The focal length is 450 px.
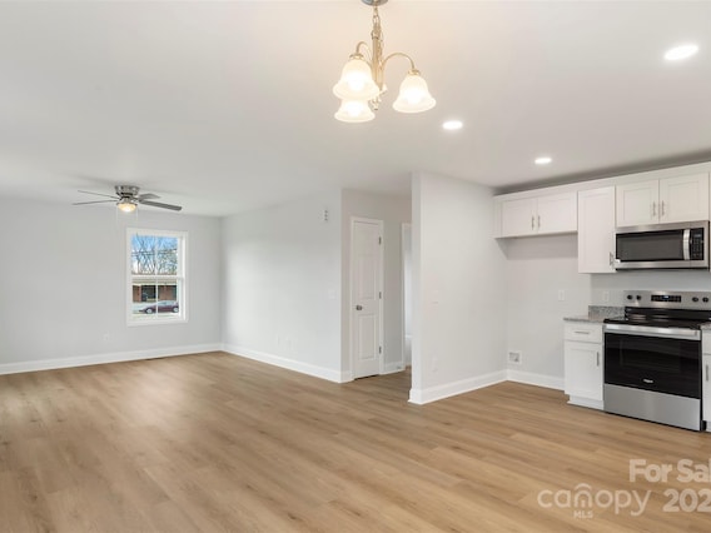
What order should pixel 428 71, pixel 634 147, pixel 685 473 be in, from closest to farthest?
pixel 428 71, pixel 685 473, pixel 634 147

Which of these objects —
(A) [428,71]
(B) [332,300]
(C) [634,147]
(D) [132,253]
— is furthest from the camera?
(D) [132,253]

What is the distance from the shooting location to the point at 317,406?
471 cm

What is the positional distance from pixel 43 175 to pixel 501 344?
227 inches

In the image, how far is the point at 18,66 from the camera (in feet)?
8.12

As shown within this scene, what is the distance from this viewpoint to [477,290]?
17.9ft

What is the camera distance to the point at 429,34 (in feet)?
7.02

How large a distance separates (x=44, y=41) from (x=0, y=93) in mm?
902

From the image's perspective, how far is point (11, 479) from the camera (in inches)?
119

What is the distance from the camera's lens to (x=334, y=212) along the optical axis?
5904 millimetres

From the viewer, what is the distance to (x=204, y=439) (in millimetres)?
3743

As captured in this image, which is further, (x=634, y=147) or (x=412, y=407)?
(x=412, y=407)

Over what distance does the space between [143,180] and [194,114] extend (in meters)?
2.57

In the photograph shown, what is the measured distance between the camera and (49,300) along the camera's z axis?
672cm

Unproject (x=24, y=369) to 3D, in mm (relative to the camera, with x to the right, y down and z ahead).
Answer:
(-4792, 1496, 6527)

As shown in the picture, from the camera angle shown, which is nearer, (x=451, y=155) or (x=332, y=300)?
(x=451, y=155)

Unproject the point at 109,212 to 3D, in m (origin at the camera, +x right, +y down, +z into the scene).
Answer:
(-3.95, -0.87, 7.24)

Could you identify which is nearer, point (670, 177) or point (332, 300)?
point (670, 177)

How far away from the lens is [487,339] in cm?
558

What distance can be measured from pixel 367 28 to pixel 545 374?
4.73 meters

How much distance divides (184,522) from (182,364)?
492cm

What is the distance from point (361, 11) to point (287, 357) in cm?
544

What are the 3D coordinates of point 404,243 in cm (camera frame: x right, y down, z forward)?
(77, -36, 699)
